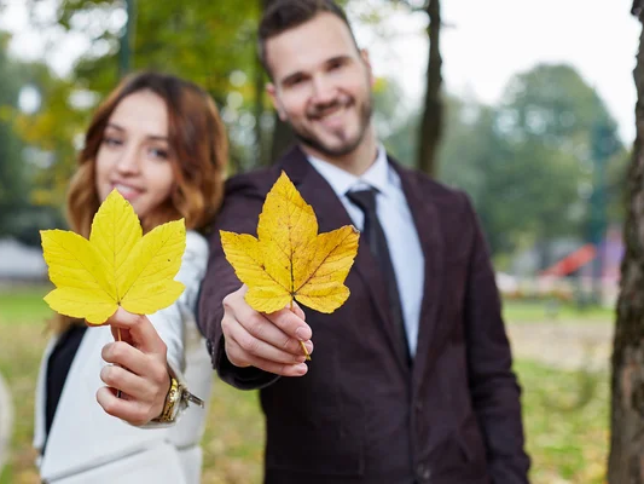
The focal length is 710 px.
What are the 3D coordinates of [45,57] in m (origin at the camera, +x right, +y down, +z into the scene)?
(-4.06, -2.70, 10.48)

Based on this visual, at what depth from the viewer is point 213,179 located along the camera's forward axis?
2049mm

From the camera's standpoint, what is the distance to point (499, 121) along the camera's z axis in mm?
50083

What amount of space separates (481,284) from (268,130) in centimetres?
1170

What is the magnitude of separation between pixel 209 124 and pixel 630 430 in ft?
5.06

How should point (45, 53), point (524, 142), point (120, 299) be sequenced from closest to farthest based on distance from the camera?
point (120, 299), point (45, 53), point (524, 142)

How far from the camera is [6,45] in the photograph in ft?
32.5

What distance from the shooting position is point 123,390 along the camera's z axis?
1.05 metres

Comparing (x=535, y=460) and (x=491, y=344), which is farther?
(x=535, y=460)

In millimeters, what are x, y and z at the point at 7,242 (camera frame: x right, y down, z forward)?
(-17212, 32, 39134)

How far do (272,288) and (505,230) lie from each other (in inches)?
1842

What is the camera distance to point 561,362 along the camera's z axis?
1215cm

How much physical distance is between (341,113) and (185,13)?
28.6ft

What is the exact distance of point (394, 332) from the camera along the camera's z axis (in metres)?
1.84

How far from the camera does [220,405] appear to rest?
889 centimetres

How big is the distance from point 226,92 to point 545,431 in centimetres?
788

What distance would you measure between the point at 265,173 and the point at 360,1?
28.5 feet

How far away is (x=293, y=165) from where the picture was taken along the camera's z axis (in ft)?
6.69

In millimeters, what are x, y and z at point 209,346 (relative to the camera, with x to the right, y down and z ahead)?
(-217, 202, 1380)

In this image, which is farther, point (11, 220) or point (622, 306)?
point (11, 220)

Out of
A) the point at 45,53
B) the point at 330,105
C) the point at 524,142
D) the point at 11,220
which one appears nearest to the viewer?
the point at 330,105

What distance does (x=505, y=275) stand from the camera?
4528 centimetres

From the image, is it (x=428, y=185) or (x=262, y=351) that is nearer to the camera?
(x=262, y=351)
